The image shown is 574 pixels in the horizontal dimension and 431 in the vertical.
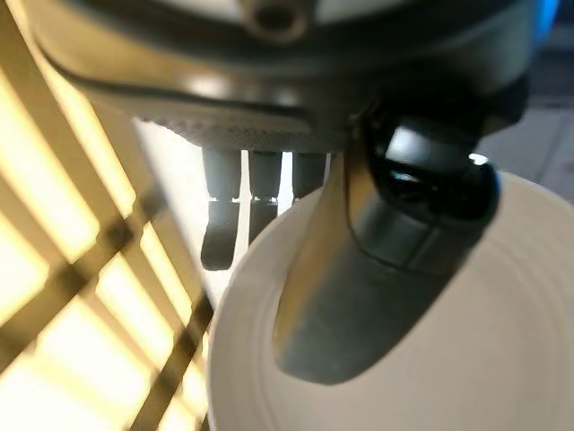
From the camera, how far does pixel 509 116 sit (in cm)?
5.2

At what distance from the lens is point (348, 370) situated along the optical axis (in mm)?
76

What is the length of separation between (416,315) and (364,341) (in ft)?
0.05

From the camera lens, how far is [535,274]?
114 millimetres

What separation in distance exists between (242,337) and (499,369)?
0.406 feet

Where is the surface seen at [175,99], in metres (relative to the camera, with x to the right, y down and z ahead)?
(-0.026, -0.027, 0.057)

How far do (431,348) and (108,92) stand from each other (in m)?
0.16

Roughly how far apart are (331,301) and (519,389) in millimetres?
133

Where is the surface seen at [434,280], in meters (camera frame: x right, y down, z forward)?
(0.027, 0.010, 0.054)

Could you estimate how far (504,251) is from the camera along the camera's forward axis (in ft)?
0.37

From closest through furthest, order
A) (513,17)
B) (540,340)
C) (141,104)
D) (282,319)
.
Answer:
(513,17)
(141,104)
(282,319)
(540,340)

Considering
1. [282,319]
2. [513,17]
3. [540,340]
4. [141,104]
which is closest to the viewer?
[513,17]

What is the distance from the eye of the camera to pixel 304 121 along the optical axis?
0.06 meters

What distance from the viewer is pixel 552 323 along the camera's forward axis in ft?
0.40

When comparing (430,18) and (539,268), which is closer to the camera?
(430,18)

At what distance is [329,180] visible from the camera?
65 millimetres

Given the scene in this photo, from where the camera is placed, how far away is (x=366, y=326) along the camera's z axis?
0.06m

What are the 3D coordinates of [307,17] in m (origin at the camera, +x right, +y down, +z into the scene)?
(0.001, -0.033, 0.042)

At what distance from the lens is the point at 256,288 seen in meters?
0.11

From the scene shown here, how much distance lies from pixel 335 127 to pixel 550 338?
14.2 centimetres

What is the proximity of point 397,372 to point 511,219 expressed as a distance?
87 mm

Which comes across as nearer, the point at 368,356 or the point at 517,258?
the point at 368,356
